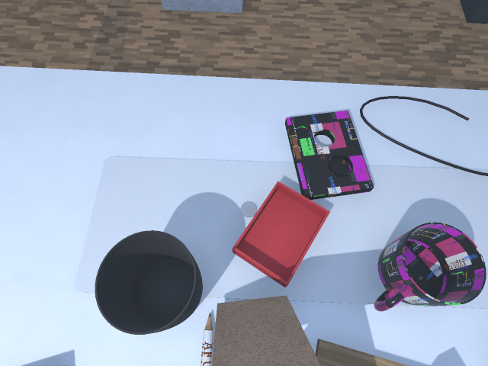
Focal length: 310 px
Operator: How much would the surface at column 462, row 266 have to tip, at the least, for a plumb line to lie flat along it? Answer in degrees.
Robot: 2
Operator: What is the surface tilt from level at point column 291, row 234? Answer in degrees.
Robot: 0
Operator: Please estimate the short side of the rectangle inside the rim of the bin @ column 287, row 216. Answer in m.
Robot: 0.079
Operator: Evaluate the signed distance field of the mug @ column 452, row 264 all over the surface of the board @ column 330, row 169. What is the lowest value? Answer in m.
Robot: 0.079
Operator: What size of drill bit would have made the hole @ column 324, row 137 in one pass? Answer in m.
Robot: 0.033
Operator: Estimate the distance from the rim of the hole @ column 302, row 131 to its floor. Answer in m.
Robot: 0.004
